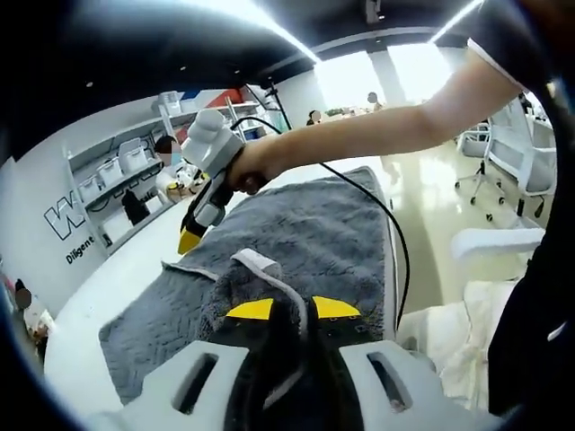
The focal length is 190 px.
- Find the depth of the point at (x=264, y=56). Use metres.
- 3.0 m
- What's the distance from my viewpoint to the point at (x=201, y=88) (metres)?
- 3.0 m
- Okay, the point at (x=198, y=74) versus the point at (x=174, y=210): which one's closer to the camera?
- the point at (x=174, y=210)
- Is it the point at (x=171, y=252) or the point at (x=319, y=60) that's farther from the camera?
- the point at (x=319, y=60)
